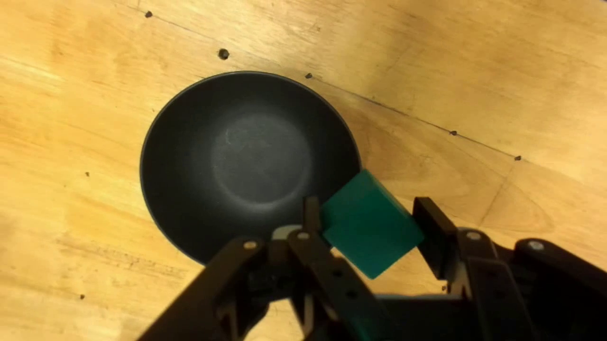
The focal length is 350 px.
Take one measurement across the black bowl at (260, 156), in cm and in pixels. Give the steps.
Real size ≈ 17.0 cm
Opposite edges: (146, 204), (334, 108)
Apparent size = √((334 − 146)² + (204 − 108)²) = 211 px
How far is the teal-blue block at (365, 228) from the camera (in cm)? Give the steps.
Real size ≈ 3.3 cm
Opposite edges: (340, 251), (397, 200)
Apparent size = √((397 − 340)² + (251 − 200)²) = 76 px
Distance = focal length × real size ÷ apparent size = 350 × 3.3 ÷ 76 = 15.2 cm
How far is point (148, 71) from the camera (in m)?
0.312
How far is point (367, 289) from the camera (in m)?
0.090
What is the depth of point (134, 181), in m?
0.344
